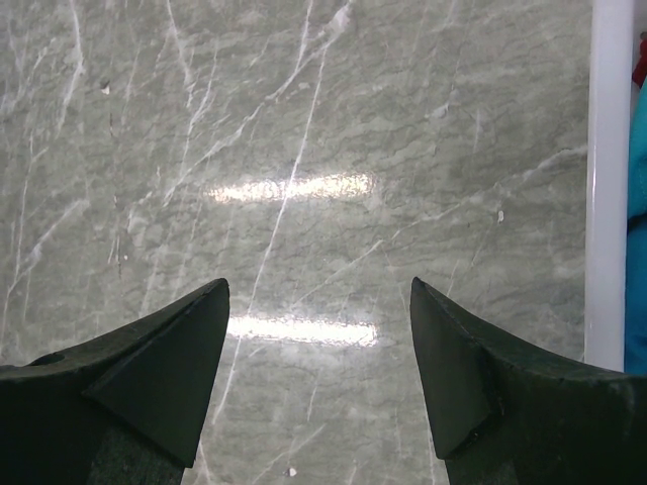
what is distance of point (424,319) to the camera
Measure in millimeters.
124 mm
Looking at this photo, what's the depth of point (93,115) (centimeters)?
37.8 cm
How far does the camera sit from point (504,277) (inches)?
10.5 in
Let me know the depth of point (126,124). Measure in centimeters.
36.6 cm
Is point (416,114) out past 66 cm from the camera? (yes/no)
no
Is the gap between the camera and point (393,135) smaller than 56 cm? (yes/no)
yes
